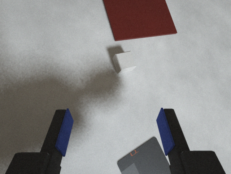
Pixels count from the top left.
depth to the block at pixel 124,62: 14.9 centimetres.
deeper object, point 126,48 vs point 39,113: Point 126,48.
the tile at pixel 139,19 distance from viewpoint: 18.3 centimetres.
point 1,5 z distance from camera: 13.9 centimetres.
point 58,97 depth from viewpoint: 13.6 centimetres.
